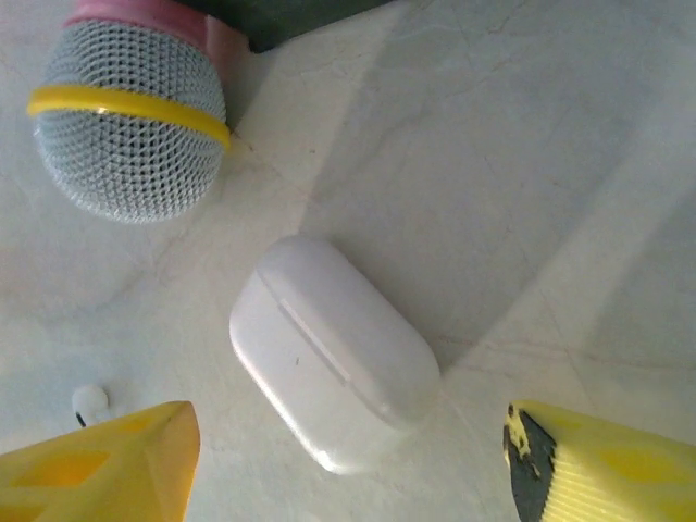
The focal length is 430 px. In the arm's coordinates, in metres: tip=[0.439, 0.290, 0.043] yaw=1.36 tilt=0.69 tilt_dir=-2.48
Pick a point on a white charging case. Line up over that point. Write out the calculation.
White charging case: pixel (349, 374)
Going straight down, the gripper lands at: (362, 415)
Offset right in the image ~ -0.002 m
Offset up in the image ~ 0.010 m
Image right, in the arm's axes = (cos(yaw), sin(yaw)) = (cos(1.36), sin(1.36)) = (0.209, 0.978)
Image up, in the arm's axes = (-sin(yaw), cos(yaw)) = (-0.978, 0.209)
Move = offset right * image right + offset up * image up = -0.002 * (0.209, 0.978) + 0.010 * (-0.978, 0.209) = (-0.010, 0.000) m
Target = tip + move = (0.439, 0.290) + (-0.010, 0.000) = (0.429, 0.290) m
Distance to move = sqrt((-0.010)**2 + 0.000**2) = 0.010 m
Lined up before moving (within 0.02 m)? 0.010 < 0.02, so yes
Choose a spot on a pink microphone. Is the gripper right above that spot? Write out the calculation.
Pink microphone: pixel (126, 108)
Going straight down, the gripper lands at: (362, 415)
Offset right in the image ~ -0.050 m
Offset up in the image ~ 0.073 m
Image right, in the arm's axes = (cos(yaw), sin(yaw)) = (cos(1.36), sin(1.36)) = (0.209, 0.978)
Image up, in the arm's axes = (-sin(yaw), cos(yaw)) = (-0.978, 0.209)
Move = offset right * image right + offset up * image up = -0.050 * (0.209, 0.978) + 0.073 * (-0.978, 0.209) = (-0.082, -0.034) m
Target = tip + move = (0.439, 0.290) + (-0.082, -0.034) = (0.357, 0.256) m
Distance to move = sqrt((-0.082)**2 + (-0.034)**2) = 0.089 m
Lined up (within 0.02 m)? 0.089 >= 0.02, so no
